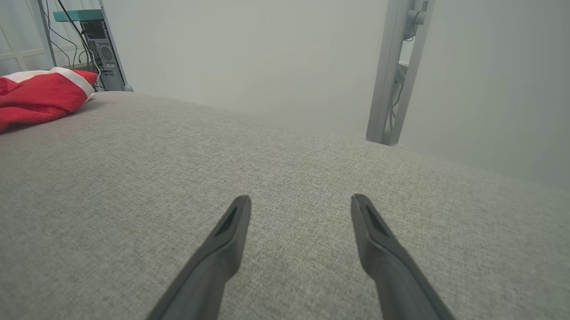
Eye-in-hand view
Question: For this photo, is the spot at pixel x=63, y=243 or the garment at x=30, y=97 closer to the camera? Reply in plain English.
Answer: The spot at pixel x=63, y=243 is nearer the lens.

Question: How far is the garment at x=30, y=97 to the spot at pixel x=87, y=142? I need it in mm. Reply in plain English.
Answer: Looks like 126 mm.

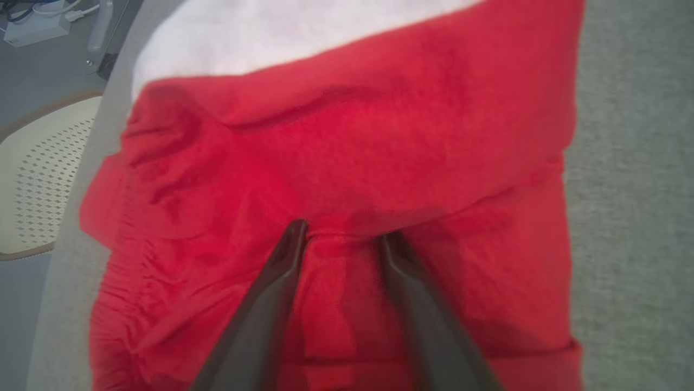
Question: How far is the spot at pixel x=580, y=78 to the spot at pixel x=637, y=187? I need it in mm. Reply in plain English.
Answer: Looks like 49 mm.

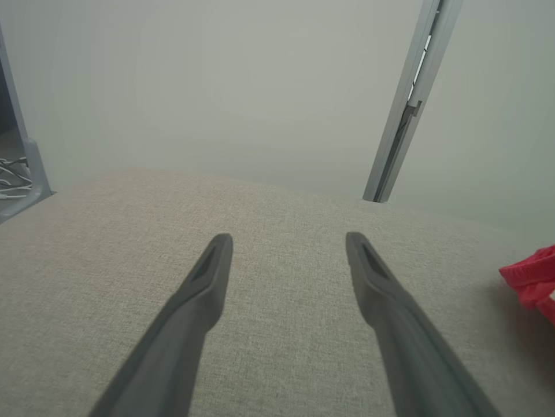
Question: How far is the spot at pixel x=122, y=253 to the spot at pixel x=322, y=189? I need it in mm. Reply in plain English.
Answer: Looks like 556 mm.

